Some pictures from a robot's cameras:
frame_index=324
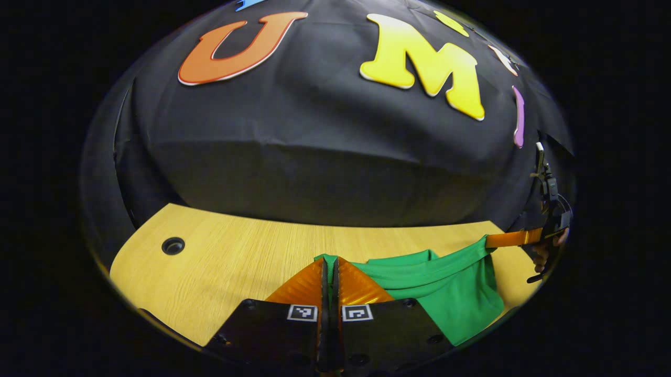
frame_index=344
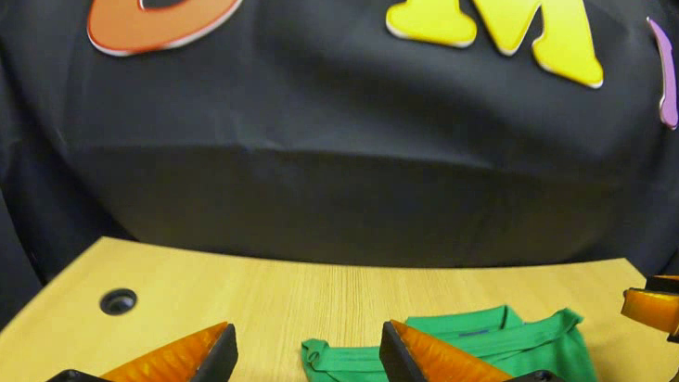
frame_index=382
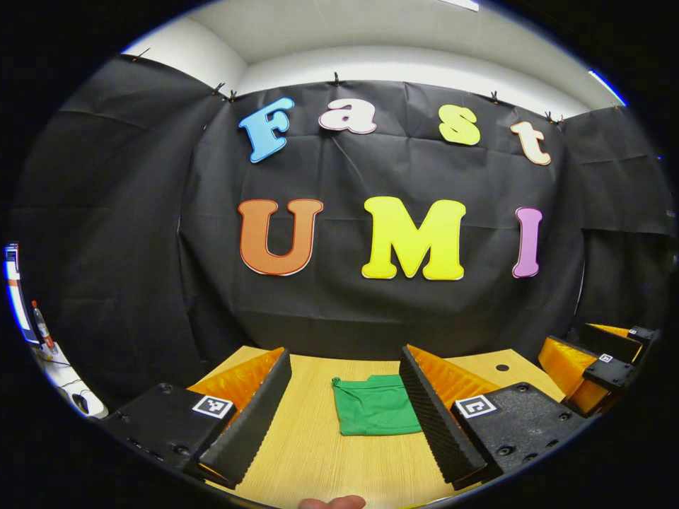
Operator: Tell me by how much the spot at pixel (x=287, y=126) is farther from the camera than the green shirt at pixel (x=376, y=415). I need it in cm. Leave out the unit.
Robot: 39.3
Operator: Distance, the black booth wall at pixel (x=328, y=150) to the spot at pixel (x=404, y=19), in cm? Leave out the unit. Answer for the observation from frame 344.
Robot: 20.4
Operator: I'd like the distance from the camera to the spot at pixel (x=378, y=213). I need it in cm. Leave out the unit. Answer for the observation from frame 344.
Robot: 37.1
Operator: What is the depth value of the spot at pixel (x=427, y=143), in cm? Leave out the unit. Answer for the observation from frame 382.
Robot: 71.6
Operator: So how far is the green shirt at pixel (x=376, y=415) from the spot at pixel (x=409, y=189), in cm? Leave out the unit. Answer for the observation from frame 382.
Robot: 76.8
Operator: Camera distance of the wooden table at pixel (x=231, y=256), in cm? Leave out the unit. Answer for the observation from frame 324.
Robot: 20.7
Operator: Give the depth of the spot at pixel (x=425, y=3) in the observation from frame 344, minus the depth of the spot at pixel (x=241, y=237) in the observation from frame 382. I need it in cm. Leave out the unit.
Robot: -49.2
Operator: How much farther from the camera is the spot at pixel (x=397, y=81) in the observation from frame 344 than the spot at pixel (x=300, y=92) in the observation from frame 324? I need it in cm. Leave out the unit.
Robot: 7.9
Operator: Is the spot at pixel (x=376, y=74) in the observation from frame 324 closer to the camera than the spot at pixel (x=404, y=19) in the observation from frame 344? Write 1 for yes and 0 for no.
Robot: 1
